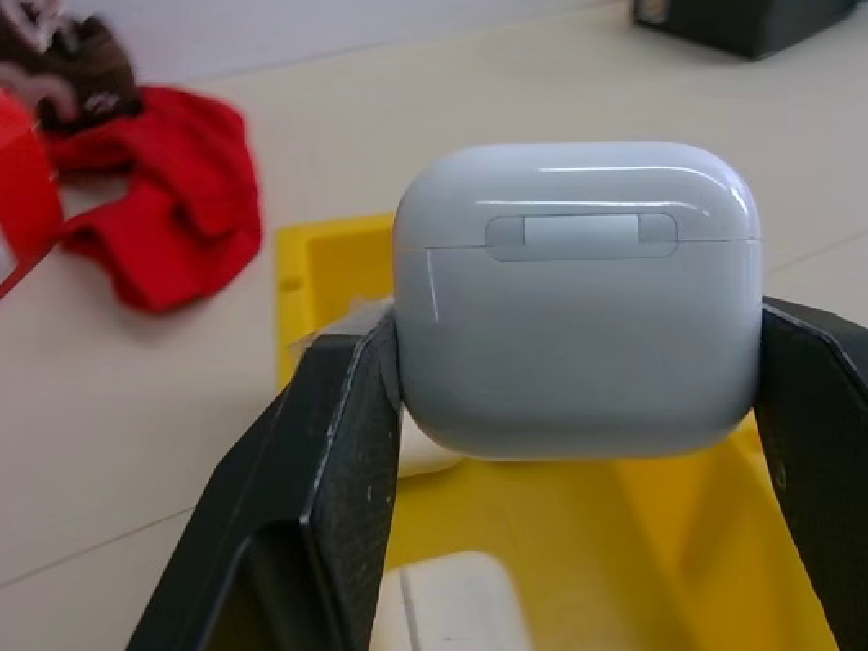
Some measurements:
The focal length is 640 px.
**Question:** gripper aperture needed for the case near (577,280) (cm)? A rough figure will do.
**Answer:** around 5 cm

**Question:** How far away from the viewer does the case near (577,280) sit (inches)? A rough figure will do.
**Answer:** around 3 in

